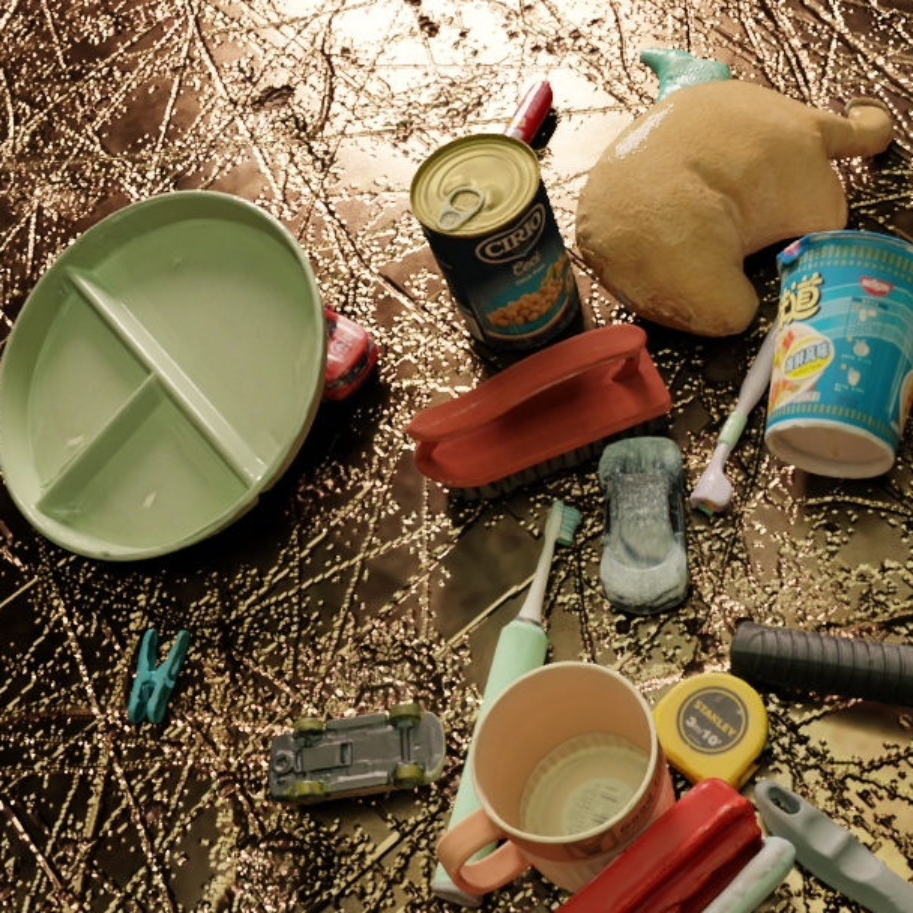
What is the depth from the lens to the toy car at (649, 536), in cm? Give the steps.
Opposite edges: (638, 436), (647, 615)
Physical span across the view ≈ 9.8 cm
Span in pixels = √((647 - 638)² + (615 - 436)²) = 179 px
Focal length ≈ 1380 px
Depth = focal length × physical span / span in pixels = 1380 × 9.8 / 179 = 75.6 cm
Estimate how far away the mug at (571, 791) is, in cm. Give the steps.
Opposite edges: (465, 782), (672, 782)
Physical span across the view ≈ 9.6 cm
Span in pixels = 672 - 465 = 207 px
Depth = focal length × physical span / span in pixels = 1380 × 9.6 / 207 = 64.0 cm
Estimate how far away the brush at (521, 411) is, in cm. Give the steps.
Opposite edges: (415, 465), (655, 366)
Physical span across the view ≈ 14.6 cm
Span in pixels = √((655 - 415)² + (465 - 366)²) = 260 px
Depth = focal length × physical span / span in pixels = 1380 × 14.6 / 260 = 77.5 cm
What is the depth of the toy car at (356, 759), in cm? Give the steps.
Opposite edges: (268, 768), (445, 742)
Physical span across the view ≈ 9.1 cm
Span in pixels = √((445 - 268)² + (768 - 742)²) = 179 px
Depth = focal length × physical span / span in pixels = 1380 × 9.1 / 179 = 70.2 cm
